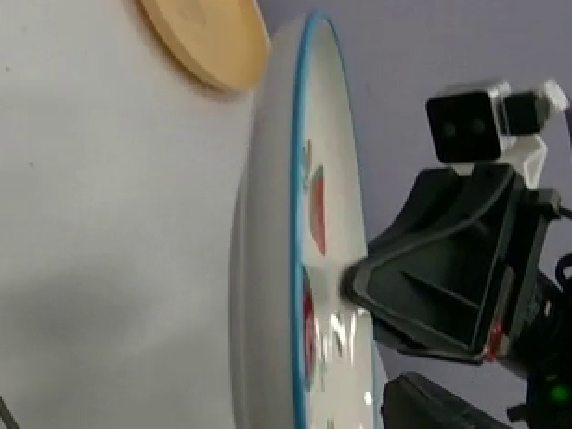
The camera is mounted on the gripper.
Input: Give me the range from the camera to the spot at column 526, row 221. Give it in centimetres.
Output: I'd say 38.0 cm.
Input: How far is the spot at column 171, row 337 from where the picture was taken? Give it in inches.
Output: 20.9 in from the camera.
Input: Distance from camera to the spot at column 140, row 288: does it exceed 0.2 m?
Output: Yep.
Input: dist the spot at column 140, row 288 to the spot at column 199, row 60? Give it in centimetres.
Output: Approximately 26.6 cm.
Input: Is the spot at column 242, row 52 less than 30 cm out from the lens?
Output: Nope.
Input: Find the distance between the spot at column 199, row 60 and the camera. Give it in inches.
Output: 27.5 in from the camera.
